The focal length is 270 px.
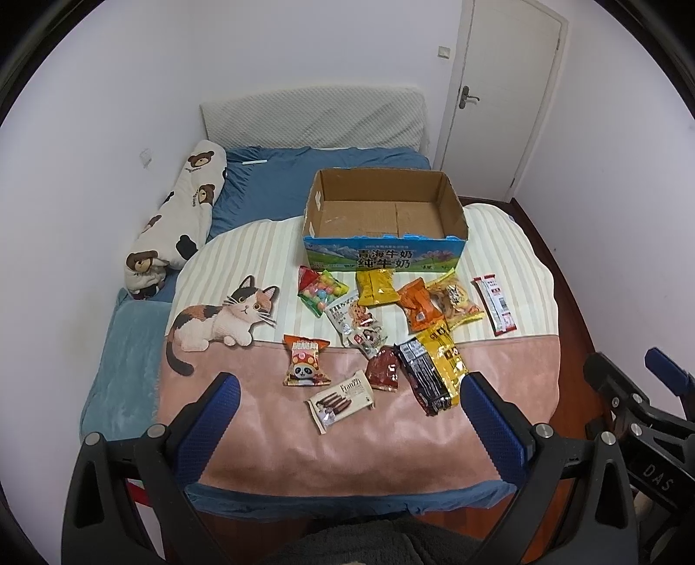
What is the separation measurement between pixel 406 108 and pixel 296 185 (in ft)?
3.214

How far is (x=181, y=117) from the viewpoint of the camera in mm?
1155

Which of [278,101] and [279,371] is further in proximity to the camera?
[278,101]

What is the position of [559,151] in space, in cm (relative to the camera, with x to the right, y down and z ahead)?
(172.2, -118.4, 147.2)

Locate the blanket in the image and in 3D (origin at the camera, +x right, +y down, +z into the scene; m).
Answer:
(260, 260), at (-0.222, -0.084, 0.625)

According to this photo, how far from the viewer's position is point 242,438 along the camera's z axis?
0.421 meters

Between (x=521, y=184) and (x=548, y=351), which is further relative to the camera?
(x=521, y=184)

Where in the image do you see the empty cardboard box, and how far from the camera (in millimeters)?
(385, 257), 573 millimeters

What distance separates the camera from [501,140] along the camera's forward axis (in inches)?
70.35

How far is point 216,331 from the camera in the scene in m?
0.518

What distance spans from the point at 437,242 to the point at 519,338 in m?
0.287

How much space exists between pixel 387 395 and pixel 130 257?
3.586 ft

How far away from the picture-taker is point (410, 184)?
71.5 centimetres

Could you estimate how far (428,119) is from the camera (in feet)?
5.433

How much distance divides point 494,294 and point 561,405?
4.394 ft

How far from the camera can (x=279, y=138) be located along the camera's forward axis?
162.7cm

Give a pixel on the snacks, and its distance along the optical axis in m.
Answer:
(371, 337), 0.524 m

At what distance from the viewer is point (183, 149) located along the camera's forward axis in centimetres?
125.4

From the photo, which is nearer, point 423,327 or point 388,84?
point 423,327

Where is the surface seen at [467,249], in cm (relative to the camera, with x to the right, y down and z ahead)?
(29.7, -11.7, 63.5)
